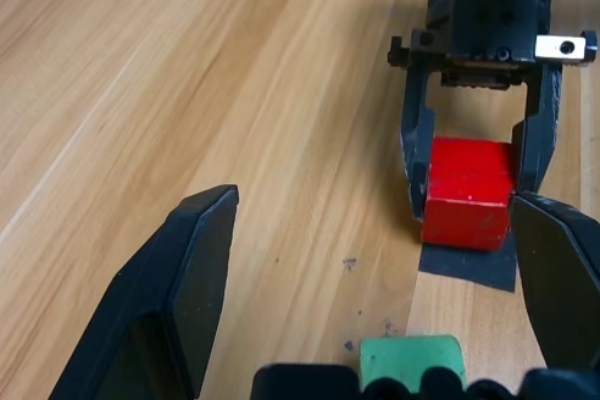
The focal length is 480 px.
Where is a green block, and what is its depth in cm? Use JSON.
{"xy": [399, 357], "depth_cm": 18.5}
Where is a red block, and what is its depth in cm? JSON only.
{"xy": [470, 173], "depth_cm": 22.6}
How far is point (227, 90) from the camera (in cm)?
32.5
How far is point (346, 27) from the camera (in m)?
0.358
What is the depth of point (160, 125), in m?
0.310
